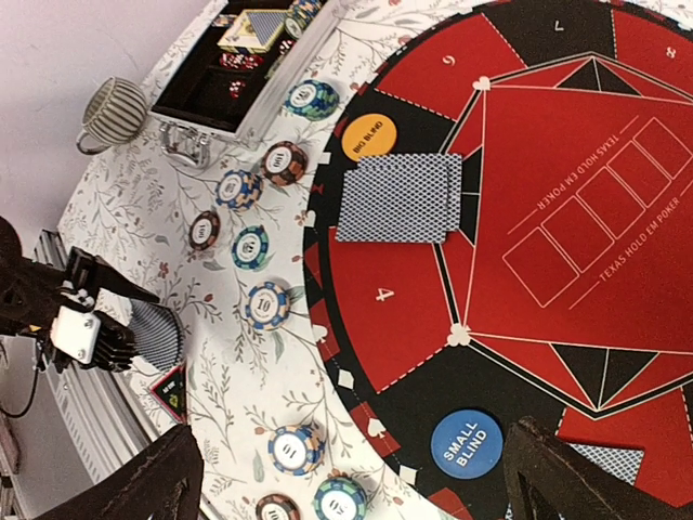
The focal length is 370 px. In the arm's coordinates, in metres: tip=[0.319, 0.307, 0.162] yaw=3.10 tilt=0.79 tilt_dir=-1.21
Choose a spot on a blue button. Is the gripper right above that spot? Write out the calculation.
Blue button: pixel (468, 438)
Going straight down, the gripper lands at: (437, 392)
Offset right in the picture: about 0.021 m
Offset up in the picture: about -0.032 m
Picture right, in the arm's axes = (cos(yaw), sin(yaw)) = (cos(3.10), sin(3.10)) = (-0.999, 0.042)
Picture up, in the arm's axes = (-sin(yaw), cos(yaw)) = (-0.042, -0.999)
Move = offset right * picture right + offset up * picture up = 0.021 * (-0.999, 0.042) + (-0.032) * (-0.042, -0.999) = (-0.020, 0.033) m
Goal = tip + move = (0.319, 0.307) + (-0.020, 0.033) = (0.299, 0.340) m
Distance to move = sqrt((-0.020)^2 + 0.033^2) = 0.039 m
Lined up (within 0.02 m)? 0.039 >= 0.02, so no
